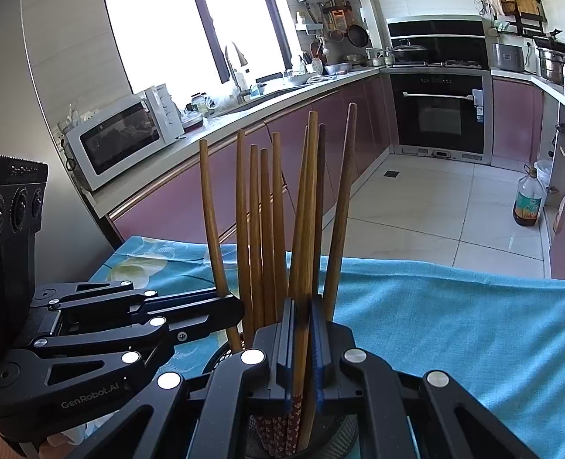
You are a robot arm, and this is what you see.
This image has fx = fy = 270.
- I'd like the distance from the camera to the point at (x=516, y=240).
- Approximately 1.03 m.
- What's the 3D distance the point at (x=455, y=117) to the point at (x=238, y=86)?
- Approximately 1.61 m.
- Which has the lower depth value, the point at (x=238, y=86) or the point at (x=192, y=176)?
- The point at (x=192, y=176).
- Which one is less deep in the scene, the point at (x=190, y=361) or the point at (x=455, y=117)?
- The point at (x=190, y=361).
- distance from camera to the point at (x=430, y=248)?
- Approximately 1.23 m.
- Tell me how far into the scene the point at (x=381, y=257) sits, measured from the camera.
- Approximately 1.33 m.
